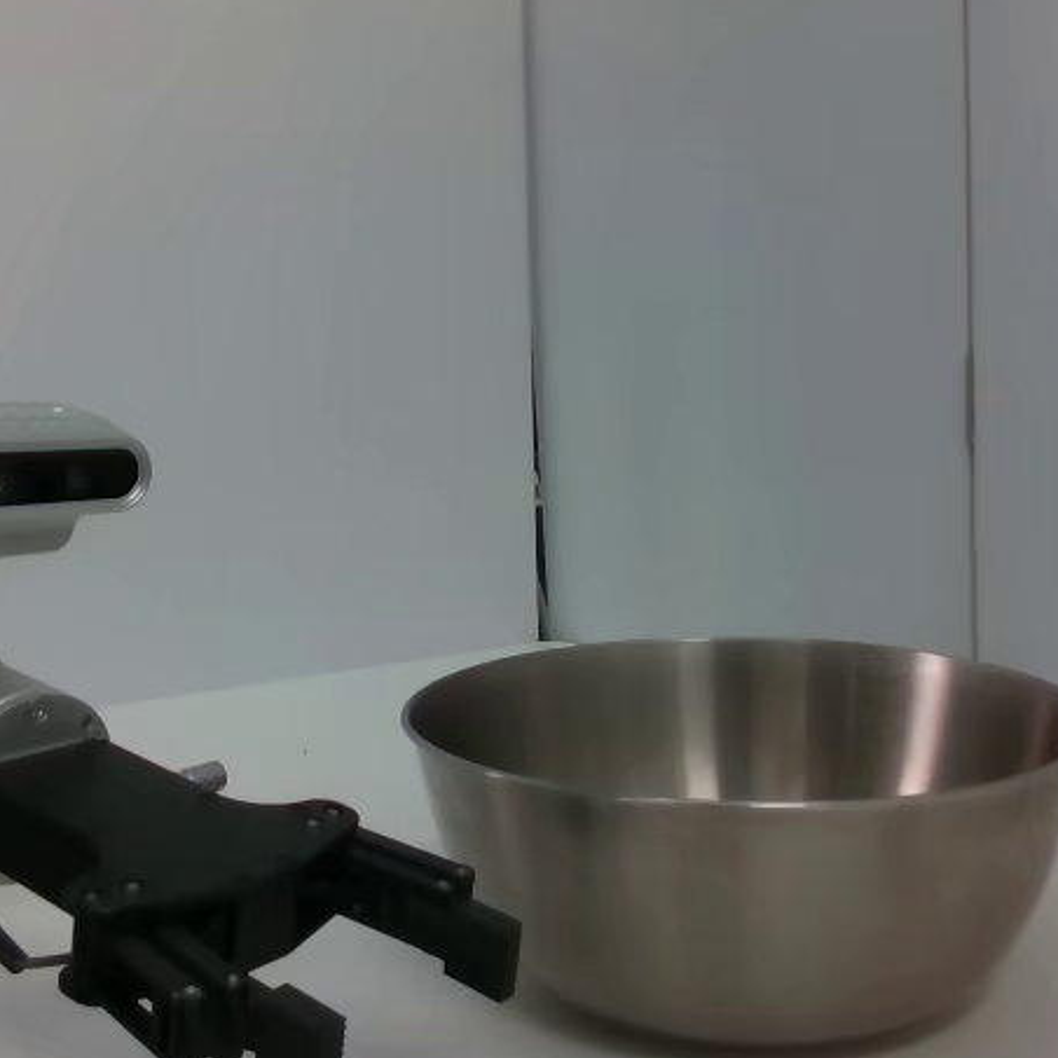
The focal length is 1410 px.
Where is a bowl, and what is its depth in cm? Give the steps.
Position in the image: (750, 841)
Opposite edges: (443, 842), (1056, 842)
Size in the image = 1056 − 443 = 613 px
True size ≈ 18.4 cm
Distance = focal length × true size / size in the image = 1410 × 18.4 / 613 = 42.3 cm
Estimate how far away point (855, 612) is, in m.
0.790
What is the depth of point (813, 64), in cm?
77.7
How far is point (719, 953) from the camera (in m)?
0.401
